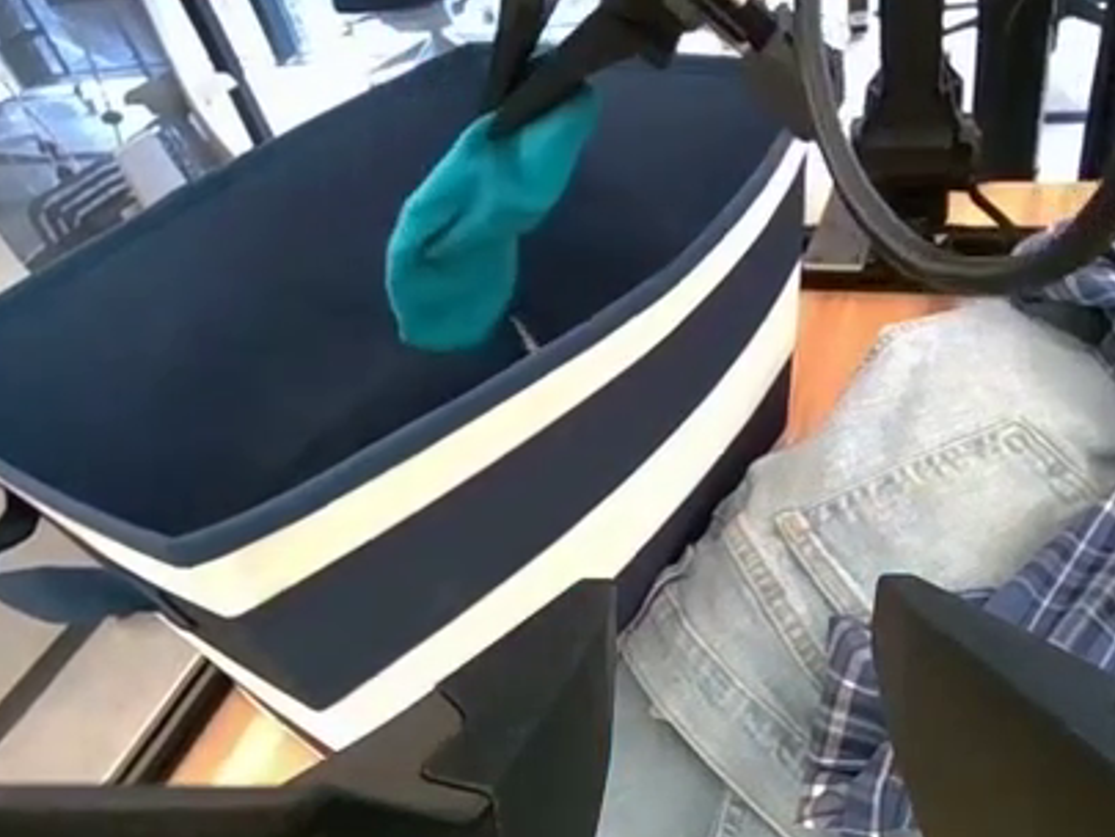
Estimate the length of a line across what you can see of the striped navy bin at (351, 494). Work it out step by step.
Real span ~ 39.7 cm
Edge pixels: (6, 602), (799, 205)
Apparent span = sqrt((799 - 6)**2 + (602 - 205)**2) = 887 px
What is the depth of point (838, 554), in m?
0.450
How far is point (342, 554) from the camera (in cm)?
30.4
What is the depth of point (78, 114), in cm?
132.3
